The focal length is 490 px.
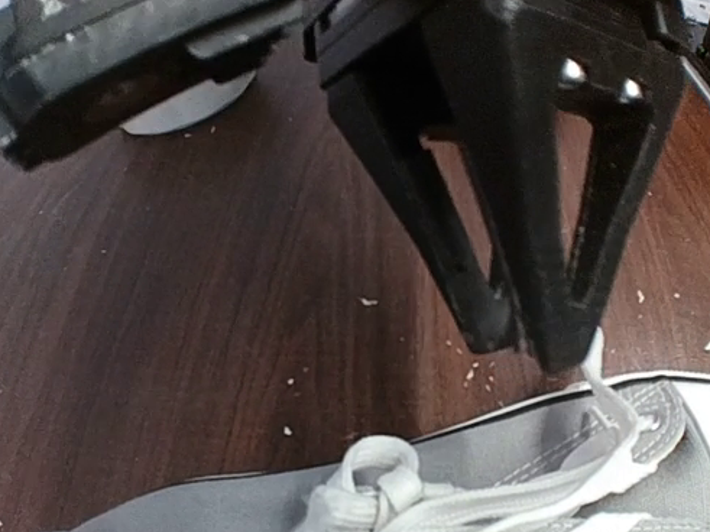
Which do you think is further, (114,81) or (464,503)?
(464,503)

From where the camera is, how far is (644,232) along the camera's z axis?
22.1 cm

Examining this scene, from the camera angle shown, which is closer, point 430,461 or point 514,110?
point 514,110

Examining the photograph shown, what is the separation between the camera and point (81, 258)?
0.854ft

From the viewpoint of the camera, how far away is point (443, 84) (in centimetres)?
8.5

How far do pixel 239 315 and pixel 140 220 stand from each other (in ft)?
0.343

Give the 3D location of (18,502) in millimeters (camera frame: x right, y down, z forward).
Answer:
(-158, 104, 169)

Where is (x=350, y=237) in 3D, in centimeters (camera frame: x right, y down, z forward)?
(-0.2, -1.4, 24.0)

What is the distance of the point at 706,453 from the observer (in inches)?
4.31

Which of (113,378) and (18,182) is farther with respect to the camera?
(18,182)

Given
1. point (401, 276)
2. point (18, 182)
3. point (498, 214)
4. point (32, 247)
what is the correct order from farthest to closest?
1. point (18, 182)
2. point (32, 247)
3. point (401, 276)
4. point (498, 214)

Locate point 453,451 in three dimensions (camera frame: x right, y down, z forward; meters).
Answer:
(0.030, 0.056, 0.138)

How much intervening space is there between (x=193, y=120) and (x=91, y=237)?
110 millimetres

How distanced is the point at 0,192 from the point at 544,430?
415 millimetres

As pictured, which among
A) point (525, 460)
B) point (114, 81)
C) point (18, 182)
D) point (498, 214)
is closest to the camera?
point (114, 81)

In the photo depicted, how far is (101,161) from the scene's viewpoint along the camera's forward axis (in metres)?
0.322

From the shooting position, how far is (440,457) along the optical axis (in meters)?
0.137

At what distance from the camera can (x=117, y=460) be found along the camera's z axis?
0.179m

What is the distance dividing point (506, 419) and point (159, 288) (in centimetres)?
17.8

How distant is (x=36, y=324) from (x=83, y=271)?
4.1 cm

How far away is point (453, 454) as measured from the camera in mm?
137

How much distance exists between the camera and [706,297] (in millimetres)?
193

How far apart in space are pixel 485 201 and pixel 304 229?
6.55 inches
